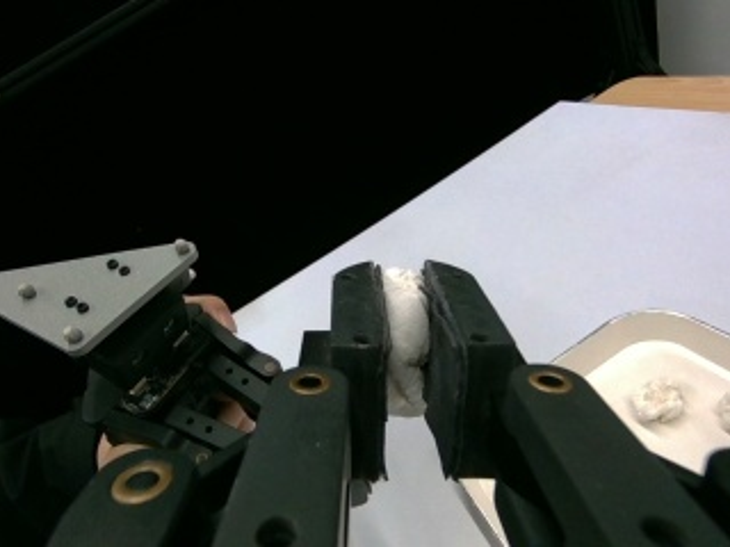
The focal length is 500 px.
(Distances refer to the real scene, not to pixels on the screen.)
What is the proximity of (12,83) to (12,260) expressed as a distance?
31.6 centimetres

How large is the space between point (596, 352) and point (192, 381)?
0.221 meters

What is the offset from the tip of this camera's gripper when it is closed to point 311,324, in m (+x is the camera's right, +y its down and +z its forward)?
(-0.059, 0.043, 0.367)

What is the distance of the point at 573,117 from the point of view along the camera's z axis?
57.1 cm

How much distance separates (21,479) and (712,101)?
0.676 m

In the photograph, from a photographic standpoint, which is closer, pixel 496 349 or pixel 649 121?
pixel 496 349

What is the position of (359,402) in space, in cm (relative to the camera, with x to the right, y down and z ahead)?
(-0.1, 2.0, 7.7)

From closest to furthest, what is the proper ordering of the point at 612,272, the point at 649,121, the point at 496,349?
the point at 496,349, the point at 612,272, the point at 649,121

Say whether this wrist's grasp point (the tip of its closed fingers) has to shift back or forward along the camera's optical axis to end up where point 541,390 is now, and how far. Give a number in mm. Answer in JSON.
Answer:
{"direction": "back", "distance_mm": 45}

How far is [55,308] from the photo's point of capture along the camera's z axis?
0.197 m

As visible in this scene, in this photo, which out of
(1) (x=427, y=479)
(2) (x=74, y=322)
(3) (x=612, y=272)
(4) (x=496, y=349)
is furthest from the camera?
(3) (x=612, y=272)

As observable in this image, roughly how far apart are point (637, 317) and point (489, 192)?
265 mm

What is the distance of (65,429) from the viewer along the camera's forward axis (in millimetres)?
348

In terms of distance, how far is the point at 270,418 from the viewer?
0.061 metres

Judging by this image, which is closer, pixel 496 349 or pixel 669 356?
pixel 496 349

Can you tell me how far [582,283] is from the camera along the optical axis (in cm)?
34.9

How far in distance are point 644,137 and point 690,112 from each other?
46 millimetres

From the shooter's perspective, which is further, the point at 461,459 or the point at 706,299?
the point at 706,299

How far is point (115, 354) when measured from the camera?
20.7 cm

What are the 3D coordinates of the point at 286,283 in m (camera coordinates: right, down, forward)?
(-0.092, 0.012, 0.578)

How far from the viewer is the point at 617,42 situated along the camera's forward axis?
118.8cm

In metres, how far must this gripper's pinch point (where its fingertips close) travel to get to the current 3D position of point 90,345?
0.141

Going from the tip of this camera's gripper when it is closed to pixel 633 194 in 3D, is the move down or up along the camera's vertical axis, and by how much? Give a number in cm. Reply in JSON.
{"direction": "up", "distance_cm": 7.0}

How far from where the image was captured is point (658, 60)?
1.379m

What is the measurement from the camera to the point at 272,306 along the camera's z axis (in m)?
0.548

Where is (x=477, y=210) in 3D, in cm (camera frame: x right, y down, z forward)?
(11.3, -6.3, 50.1)

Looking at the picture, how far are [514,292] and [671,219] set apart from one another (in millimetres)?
121
